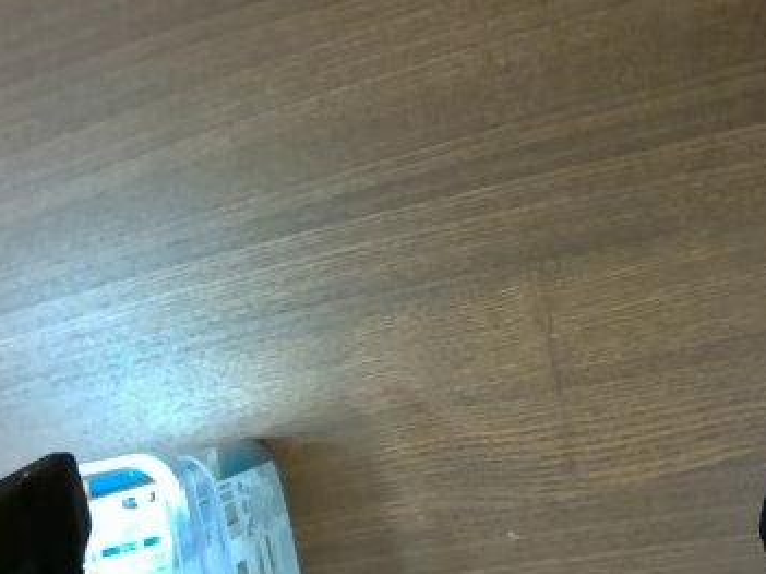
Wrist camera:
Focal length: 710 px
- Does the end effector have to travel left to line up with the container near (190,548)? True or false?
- true
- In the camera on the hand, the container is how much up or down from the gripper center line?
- You need 5.9 in down.
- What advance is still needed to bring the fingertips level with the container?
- Approximately 4.8 in.
